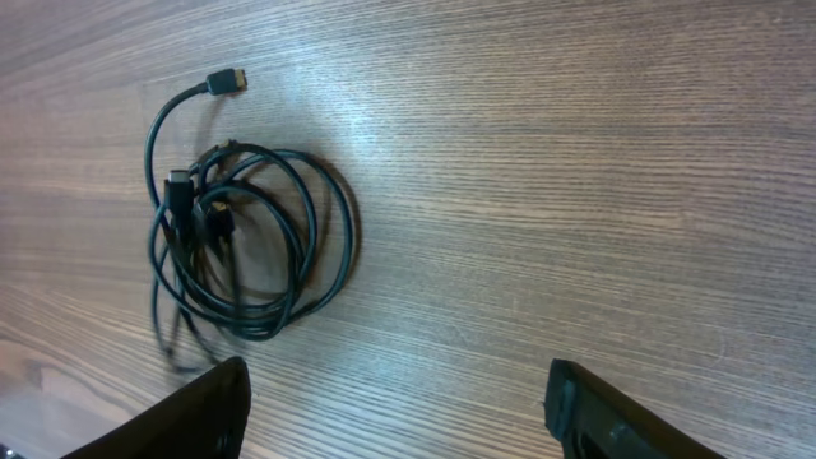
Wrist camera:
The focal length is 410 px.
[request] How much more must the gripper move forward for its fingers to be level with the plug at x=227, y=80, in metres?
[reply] approximately 0.251 m
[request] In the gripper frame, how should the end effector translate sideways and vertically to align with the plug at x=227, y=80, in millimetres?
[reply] left: 133 mm; up: 44 mm
